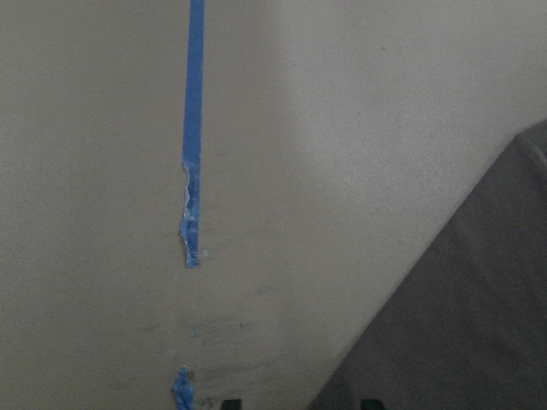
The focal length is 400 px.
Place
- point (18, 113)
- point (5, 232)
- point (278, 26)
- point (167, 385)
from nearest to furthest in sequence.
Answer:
point (167, 385)
point (5, 232)
point (18, 113)
point (278, 26)

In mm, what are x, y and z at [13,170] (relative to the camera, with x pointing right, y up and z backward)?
(-140, 20, -213)

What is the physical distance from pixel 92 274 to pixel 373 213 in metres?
0.142

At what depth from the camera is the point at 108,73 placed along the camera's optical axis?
9.64 inches

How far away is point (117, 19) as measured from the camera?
26.6 centimetres

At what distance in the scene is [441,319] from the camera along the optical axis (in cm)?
18.3

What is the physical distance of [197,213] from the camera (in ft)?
0.670

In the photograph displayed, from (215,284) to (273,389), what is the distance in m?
0.053

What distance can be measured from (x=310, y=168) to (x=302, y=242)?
4.3 cm

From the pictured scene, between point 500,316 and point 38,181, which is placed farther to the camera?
point 38,181

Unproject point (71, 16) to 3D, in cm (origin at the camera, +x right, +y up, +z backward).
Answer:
(-13.6, 12.8, -26.6)

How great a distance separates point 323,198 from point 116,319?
0.380ft

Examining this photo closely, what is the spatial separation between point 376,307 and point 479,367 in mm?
50

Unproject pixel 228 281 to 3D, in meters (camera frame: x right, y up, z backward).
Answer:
(-0.022, -0.035, -0.189)

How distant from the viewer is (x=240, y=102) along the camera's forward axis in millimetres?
236

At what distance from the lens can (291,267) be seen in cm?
19.2

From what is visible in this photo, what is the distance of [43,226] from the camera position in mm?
199

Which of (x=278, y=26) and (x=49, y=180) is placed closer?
(x=49, y=180)

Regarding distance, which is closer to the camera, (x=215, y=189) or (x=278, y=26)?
(x=215, y=189)

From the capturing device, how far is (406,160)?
0.221 m

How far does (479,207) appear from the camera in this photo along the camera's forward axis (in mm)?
208

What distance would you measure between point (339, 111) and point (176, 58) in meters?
0.108

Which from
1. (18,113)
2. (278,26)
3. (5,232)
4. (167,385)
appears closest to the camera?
(167,385)
